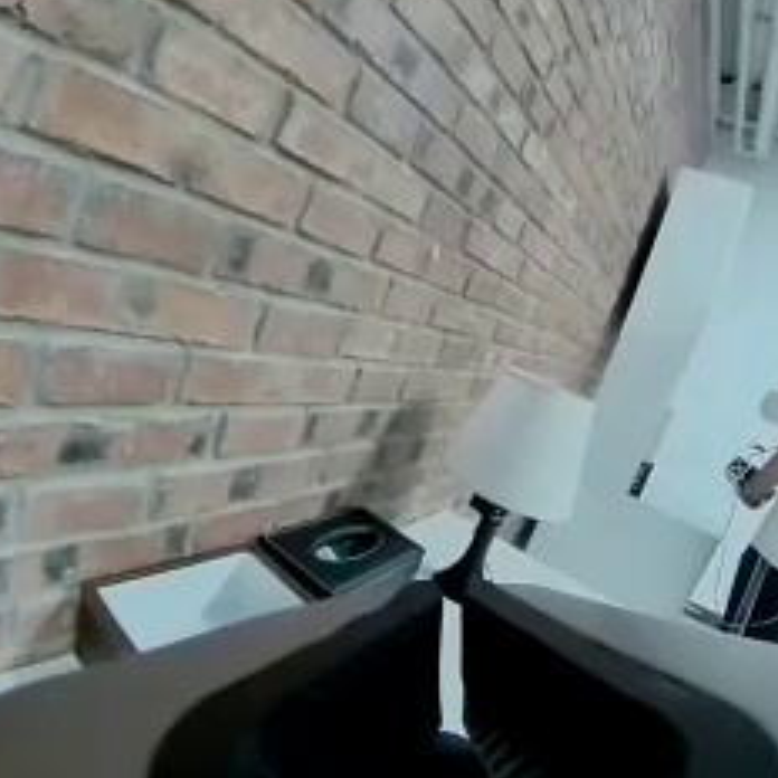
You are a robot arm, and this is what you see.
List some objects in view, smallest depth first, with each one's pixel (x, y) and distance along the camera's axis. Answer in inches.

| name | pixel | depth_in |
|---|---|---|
| white box | [162, 608] | 15.5 |
| white table lamp | [521, 451] | 27.0 |

